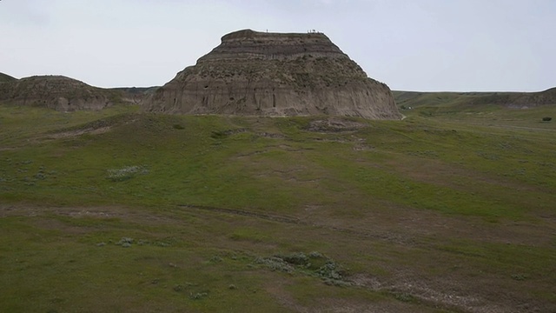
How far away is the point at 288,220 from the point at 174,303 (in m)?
17.2

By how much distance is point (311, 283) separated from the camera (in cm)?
2848

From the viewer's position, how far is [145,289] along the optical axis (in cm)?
2661

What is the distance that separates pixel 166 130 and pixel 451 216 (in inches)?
1701

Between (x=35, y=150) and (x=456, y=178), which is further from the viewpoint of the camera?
(x=35, y=150)

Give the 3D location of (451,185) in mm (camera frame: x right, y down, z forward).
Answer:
(16963, 2848, 51031)

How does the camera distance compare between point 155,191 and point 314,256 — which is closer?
point 314,256

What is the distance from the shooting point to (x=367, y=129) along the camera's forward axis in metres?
77.1

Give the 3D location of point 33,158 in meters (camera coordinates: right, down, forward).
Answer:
(-28.64, 0.25, 61.06)

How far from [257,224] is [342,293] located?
13801 mm

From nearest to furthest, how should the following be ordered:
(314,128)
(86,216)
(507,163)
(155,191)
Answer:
(86,216) < (155,191) < (507,163) < (314,128)

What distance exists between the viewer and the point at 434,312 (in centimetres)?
2528

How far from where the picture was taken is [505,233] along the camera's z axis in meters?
37.5

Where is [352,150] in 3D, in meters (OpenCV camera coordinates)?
(9.50, -0.72, 66.69)

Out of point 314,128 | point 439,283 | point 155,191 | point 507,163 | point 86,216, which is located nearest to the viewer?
point 439,283

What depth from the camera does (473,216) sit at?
41.7 metres

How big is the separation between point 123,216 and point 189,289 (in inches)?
639

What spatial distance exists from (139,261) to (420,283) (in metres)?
16.1

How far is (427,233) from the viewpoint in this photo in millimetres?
37469

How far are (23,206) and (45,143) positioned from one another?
90.2ft

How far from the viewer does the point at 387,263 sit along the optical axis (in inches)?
1236

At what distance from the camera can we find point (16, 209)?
4228 centimetres

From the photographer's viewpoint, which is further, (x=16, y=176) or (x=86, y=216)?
(x=16, y=176)
